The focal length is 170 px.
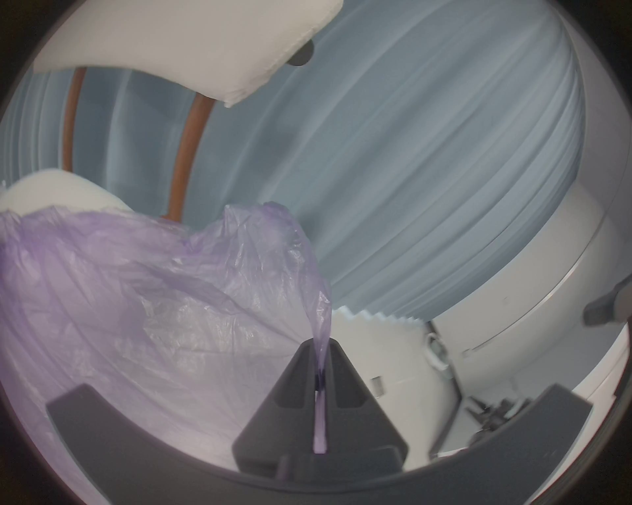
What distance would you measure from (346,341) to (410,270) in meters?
0.518

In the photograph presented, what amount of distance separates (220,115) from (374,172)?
34.3 centimetres

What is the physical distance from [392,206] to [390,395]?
102.2 centimetres

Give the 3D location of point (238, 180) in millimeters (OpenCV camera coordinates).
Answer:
(-176, -164, 348)

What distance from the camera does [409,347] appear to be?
120.0 centimetres

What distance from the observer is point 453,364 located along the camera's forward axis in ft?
4.485

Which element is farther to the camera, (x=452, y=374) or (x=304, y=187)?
(x=452, y=374)

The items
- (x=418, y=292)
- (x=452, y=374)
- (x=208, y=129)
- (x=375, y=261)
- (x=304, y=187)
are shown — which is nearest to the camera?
(x=208, y=129)

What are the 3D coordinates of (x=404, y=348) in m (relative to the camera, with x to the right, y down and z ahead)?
(0.704, 0.765, 1.153)

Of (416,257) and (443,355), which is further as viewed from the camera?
(443,355)

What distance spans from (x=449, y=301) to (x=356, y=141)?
1769mm

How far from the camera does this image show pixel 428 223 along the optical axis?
59.2cm

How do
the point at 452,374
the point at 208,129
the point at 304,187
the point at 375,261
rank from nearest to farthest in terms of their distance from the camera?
1. the point at 208,129
2. the point at 304,187
3. the point at 375,261
4. the point at 452,374

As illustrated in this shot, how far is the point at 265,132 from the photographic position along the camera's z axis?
28.9 cm

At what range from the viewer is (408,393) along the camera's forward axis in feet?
2.747

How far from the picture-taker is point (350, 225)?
0.584 metres

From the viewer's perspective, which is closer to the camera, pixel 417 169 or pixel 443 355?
pixel 417 169

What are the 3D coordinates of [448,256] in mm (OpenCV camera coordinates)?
(733, 19, 796)

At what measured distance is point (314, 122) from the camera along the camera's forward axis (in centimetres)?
28.2

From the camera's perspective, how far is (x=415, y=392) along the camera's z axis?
0.880 metres

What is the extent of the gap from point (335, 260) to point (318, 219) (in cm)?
23.4

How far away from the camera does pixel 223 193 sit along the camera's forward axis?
1.216 feet

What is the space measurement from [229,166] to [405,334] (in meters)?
1.623
